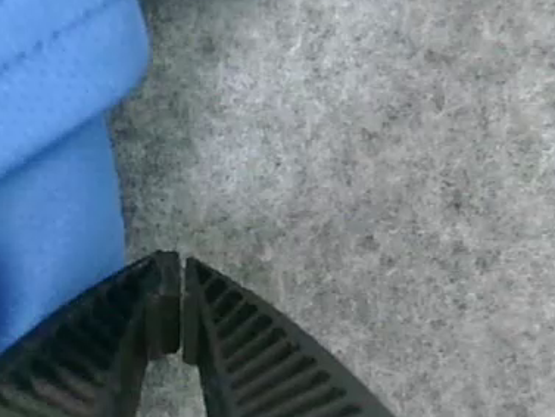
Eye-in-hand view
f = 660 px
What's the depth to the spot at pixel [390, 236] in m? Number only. 0.143
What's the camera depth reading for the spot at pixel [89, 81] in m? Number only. 0.088
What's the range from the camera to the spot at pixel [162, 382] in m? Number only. 0.137
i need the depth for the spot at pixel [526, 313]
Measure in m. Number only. 0.145
